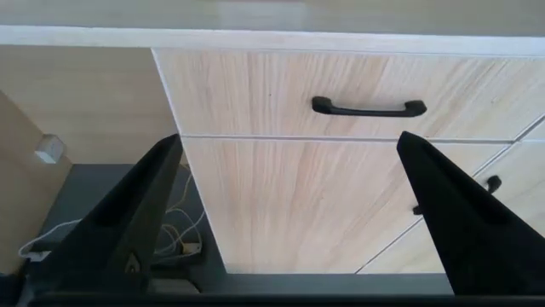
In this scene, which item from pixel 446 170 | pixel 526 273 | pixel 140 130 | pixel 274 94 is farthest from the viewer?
pixel 140 130

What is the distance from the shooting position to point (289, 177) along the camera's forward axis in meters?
0.49

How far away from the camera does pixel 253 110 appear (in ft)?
1.14

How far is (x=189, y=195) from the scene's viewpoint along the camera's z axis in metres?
1.20

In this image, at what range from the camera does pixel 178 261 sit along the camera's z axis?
1.04m

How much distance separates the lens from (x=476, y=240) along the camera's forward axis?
7.6cm

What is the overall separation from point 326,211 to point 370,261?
39.2 centimetres

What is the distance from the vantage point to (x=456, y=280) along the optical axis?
84mm

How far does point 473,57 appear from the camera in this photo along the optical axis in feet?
0.96

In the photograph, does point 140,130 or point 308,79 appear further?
point 140,130

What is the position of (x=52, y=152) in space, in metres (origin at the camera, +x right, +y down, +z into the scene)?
(-0.828, 0.010, 1.047)

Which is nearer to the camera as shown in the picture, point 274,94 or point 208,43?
point 208,43

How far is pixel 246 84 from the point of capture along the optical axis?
31.0 centimetres

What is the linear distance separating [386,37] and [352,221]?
453mm

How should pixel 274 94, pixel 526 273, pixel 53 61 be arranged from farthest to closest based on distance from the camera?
pixel 53 61
pixel 274 94
pixel 526 273

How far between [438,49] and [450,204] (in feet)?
0.84

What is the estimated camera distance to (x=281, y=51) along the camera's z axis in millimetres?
270

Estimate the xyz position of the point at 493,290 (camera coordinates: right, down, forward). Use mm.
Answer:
(57, 36, 71)

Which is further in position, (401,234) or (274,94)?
(401,234)

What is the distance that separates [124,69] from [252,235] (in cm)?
59.5

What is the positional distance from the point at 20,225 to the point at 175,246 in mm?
577

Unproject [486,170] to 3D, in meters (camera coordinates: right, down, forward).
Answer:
(0.363, 0.036, 0.470)

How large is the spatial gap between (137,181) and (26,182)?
1.31 meters
